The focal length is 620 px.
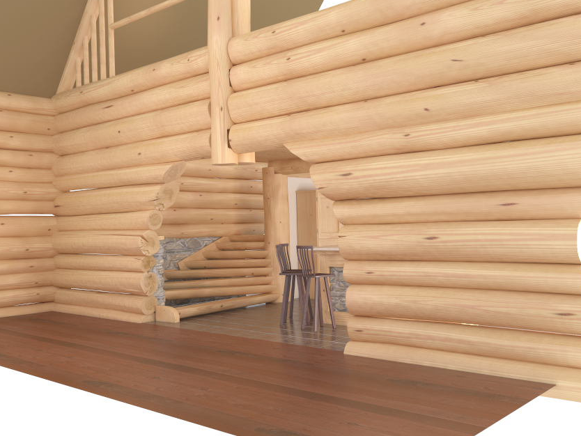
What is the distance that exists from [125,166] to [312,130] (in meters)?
4.47

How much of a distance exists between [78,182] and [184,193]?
213cm

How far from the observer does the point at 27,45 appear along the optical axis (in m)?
11.9

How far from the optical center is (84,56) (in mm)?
12328

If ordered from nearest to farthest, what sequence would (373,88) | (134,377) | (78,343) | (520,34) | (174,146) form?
1. (520,34)
2. (134,377)
3. (373,88)
4. (78,343)
5. (174,146)

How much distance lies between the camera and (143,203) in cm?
1090

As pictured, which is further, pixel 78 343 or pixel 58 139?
pixel 58 139

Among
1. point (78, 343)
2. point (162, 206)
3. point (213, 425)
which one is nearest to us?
point (213, 425)

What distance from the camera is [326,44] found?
8.14 meters

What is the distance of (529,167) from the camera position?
20.4 ft

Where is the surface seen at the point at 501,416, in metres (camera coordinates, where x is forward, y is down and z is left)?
(5.08, 1.65, -1.75)

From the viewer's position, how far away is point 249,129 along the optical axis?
9.00m

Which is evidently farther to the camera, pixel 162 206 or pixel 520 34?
pixel 162 206

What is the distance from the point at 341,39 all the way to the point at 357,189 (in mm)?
1975

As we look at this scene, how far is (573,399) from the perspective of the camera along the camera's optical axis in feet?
19.6

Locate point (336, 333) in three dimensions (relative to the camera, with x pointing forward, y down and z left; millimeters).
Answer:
(9188, 1733, -682)

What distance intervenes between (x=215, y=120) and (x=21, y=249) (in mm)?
5532

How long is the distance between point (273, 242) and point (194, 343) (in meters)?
4.80

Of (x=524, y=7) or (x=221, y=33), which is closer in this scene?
(x=524, y=7)

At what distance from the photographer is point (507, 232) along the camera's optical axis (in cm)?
642

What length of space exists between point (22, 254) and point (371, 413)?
9.34m

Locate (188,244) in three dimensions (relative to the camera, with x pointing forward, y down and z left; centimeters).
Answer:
(1328, 58, 219)

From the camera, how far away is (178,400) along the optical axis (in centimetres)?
587
